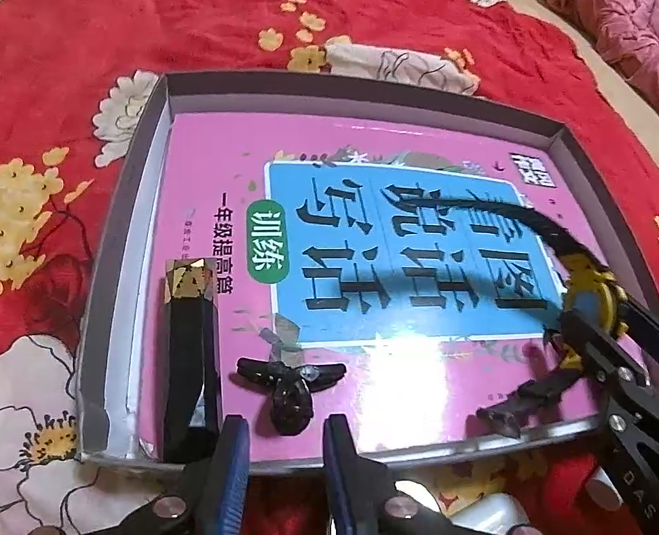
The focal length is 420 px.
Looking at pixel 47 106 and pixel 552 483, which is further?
pixel 47 106

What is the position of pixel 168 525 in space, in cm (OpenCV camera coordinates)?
(-3.0, 4.9, 6.4)

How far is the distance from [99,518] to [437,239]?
207 mm

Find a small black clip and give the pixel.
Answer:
(292, 383)

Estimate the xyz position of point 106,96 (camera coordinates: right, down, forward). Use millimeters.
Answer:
(-148, -123, 240)

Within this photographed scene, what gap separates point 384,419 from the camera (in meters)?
0.16

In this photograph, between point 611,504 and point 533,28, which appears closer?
point 611,504

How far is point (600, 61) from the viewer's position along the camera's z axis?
0.58 meters

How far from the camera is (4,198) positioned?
0.610 feet

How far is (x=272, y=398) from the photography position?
0.15 meters

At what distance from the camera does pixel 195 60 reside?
0.28 m

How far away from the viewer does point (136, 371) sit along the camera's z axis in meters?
0.16

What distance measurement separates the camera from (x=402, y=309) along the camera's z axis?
7.62 inches

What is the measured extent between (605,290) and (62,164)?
1.006 ft

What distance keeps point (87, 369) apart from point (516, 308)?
20.4 centimetres

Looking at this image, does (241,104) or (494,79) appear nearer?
(241,104)

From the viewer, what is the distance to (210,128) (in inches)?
9.54

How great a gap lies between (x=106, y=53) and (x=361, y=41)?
22.2 cm
